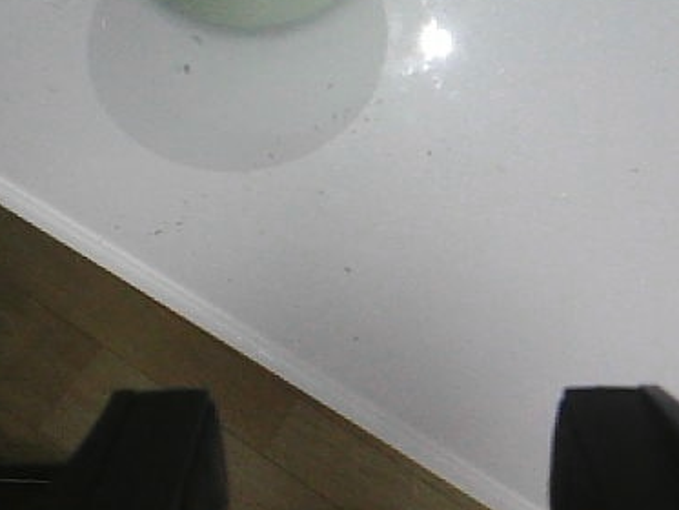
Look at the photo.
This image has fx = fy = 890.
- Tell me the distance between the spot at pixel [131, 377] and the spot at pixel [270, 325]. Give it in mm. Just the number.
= 843
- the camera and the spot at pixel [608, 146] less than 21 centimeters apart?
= no
